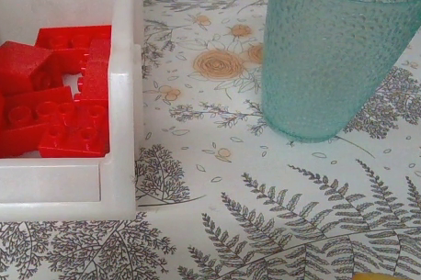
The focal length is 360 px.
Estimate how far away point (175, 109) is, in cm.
25.0
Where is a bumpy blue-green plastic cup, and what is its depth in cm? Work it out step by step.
Position in the image: (344, 34)
Edge pixels: (263, 33), (405, 47)
Apparent size = sqrt((405 - 263)^2 + (47 - 33)^2) = 143 px
Actual size: about 6.9 cm
Depth = focal length * actual size / apparent size = 360 * 6.9 / 143 = 17.4 cm
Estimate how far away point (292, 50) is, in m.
0.18
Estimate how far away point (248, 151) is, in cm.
22.4
